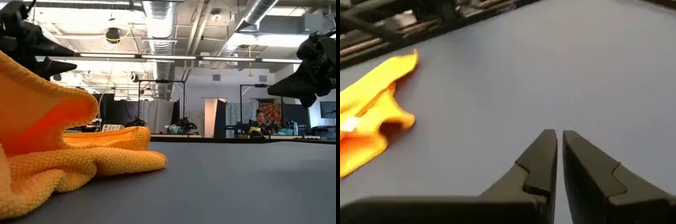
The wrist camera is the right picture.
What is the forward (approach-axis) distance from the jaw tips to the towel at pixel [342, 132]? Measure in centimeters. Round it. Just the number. 20
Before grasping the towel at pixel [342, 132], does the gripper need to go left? Yes.
